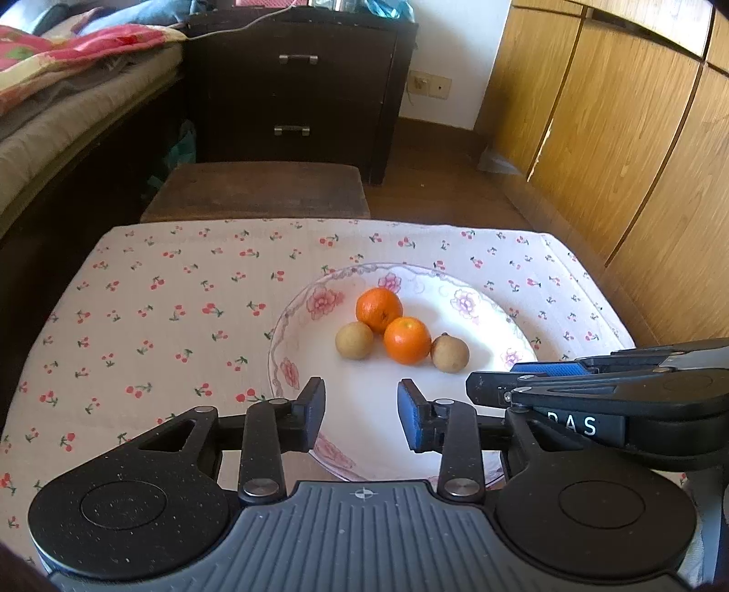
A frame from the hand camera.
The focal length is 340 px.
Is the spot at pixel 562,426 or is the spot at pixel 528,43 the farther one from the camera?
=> spot at pixel 528,43
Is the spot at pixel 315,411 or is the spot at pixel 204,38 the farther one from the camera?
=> spot at pixel 204,38
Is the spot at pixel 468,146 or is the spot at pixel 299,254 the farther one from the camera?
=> spot at pixel 468,146
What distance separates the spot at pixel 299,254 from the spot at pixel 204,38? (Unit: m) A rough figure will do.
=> 0.70
